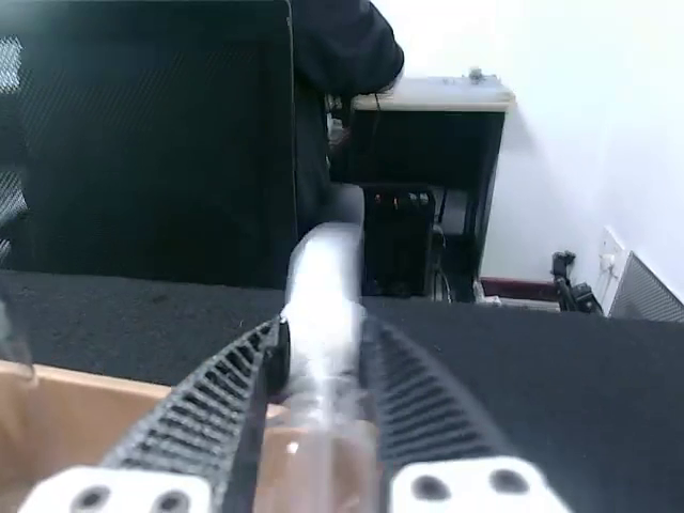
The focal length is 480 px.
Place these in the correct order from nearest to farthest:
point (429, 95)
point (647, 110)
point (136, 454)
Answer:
point (136, 454)
point (647, 110)
point (429, 95)

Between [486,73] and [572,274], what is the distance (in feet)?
2.245

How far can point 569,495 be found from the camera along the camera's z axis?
17.5cm

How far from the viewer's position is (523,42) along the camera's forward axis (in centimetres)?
136.7

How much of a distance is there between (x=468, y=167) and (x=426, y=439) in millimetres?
1474

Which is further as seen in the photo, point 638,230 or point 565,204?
point 565,204

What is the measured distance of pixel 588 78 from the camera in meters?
1.302

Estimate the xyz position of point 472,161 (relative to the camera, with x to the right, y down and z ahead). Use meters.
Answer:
(0.415, -0.274, 1.473)

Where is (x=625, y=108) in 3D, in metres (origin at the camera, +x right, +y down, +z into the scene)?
(0.678, -0.337, 1.141)

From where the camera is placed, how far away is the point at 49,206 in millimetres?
449

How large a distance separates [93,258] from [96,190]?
0.075 meters

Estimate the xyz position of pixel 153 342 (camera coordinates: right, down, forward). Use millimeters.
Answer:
(-96, 48, 257)

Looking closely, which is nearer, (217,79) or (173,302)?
(173,302)

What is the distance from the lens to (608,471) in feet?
0.601

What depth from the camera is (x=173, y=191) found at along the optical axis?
1.461ft

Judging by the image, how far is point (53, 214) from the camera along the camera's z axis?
0.453m

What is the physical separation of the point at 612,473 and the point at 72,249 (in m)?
0.470

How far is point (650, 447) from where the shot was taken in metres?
0.192

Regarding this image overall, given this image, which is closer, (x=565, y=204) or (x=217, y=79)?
(x=217, y=79)

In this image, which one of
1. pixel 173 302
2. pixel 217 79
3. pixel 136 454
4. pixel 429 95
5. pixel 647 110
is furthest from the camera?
pixel 429 95

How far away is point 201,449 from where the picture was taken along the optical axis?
86mm

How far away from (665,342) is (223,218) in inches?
14.01

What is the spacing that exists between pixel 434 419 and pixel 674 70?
112.1 centimetres
